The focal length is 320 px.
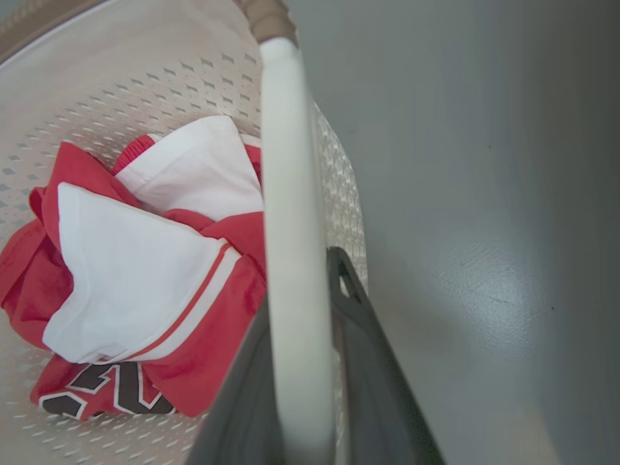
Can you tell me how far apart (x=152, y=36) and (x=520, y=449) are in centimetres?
29.3

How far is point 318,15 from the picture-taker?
9.13 inches

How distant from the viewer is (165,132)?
208 millimetres

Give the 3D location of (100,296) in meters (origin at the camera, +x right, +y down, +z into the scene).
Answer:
(-0.136, 0.042, 0.199)

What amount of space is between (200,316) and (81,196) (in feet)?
0.347

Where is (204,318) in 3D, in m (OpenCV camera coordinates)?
(-0.063, 0.051, 0.187)

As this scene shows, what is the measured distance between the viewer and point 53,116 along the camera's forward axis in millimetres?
187

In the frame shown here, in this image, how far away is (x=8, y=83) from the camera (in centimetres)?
15.4

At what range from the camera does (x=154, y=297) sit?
7.52 inches

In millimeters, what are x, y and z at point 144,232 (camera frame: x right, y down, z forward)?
(-100, 0, 189)

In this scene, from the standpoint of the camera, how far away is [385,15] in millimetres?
216

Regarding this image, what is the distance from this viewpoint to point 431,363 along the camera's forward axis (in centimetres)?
19.7

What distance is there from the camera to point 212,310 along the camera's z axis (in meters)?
0.187

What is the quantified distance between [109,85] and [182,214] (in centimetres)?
8.3

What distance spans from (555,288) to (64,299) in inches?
12.45

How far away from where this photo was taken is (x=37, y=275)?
8.45 inches

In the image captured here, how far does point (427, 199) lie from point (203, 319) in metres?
0.157

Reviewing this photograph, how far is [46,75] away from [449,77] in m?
0.231
